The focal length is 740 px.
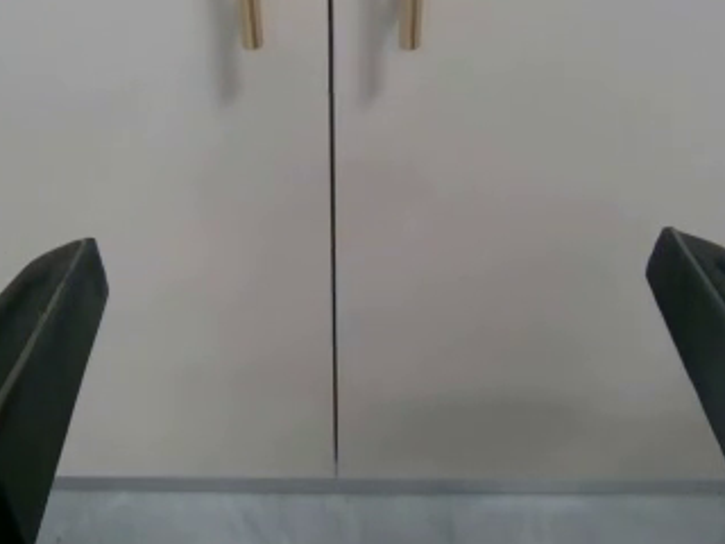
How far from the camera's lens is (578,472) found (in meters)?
0.677

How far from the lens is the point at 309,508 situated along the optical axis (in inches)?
30.06

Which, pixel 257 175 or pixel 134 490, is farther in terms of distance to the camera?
pixel 134 490

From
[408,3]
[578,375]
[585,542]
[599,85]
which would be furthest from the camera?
[585,542]

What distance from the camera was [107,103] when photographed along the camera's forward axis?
400mm

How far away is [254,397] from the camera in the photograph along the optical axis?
588 millimetres

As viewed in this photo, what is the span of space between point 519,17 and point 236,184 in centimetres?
18.5

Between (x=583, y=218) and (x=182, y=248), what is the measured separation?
0.845ft

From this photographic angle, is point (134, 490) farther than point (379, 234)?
Yes

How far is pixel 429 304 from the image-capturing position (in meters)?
0.521

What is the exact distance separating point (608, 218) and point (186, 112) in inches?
10.50

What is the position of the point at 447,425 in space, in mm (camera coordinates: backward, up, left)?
(-621, -129, -71)

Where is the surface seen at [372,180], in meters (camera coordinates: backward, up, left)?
(-0.444, 0.055, -0.006)

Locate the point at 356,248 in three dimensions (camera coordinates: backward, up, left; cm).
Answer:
(-48.1, 1.6, 0.4)

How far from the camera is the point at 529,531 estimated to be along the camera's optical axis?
758 mm

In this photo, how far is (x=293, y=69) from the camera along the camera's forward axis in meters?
0.391

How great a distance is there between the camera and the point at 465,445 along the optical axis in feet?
2.111

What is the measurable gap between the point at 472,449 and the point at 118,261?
13.75 inches

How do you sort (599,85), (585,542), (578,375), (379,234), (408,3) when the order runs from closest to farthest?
(408,3) < (599,85) < (379,234) < (578,375) < (585,542)

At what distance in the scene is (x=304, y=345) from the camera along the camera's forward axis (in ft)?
1.790

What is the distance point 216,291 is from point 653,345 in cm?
32.8

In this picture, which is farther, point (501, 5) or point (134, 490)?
point (134, 490)

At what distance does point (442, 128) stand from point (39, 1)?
0.727 feet
